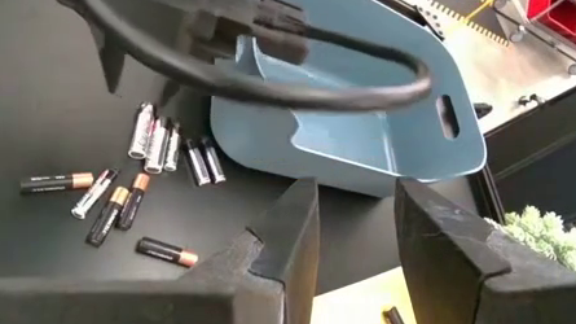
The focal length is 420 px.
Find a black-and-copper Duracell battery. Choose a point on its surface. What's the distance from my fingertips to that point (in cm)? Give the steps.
Where the fingertips would meet: at (353, 196), depth ≈ 10.9 cm
Black-and-copper Duracell battery: at (96, 236), depth ≈ 28.6 cm
Ahead = object depth - fingertip depth = 28.6 - 10.9 = 17.7 cm
Right of the fingertips ≈ -15.9 cm
Down from the fingertips ≈ 5.8 cm
Total distance = sqrt(ahead^2 + right^2 + down^2) = sqrt(17.7^2 + (-15.9)^2 + 5.8^2) = 24.5 cm
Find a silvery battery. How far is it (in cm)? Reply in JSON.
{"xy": [140, 143], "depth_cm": 33.9}
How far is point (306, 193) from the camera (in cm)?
9.2
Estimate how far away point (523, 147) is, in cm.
153.1
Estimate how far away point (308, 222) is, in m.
0.080
